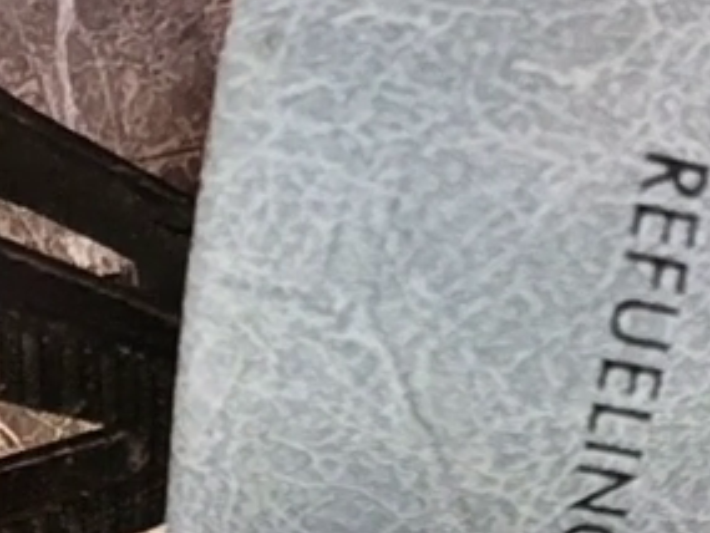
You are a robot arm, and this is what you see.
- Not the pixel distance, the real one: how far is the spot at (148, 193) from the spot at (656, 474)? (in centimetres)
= 7.0
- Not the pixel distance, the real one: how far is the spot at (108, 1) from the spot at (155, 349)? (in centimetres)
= 9.2
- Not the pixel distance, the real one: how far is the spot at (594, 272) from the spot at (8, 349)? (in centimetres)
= 4.9
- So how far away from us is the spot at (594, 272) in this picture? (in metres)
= 0.057
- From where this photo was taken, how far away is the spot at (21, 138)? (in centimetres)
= 9.7
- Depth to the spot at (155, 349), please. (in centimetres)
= 7.7
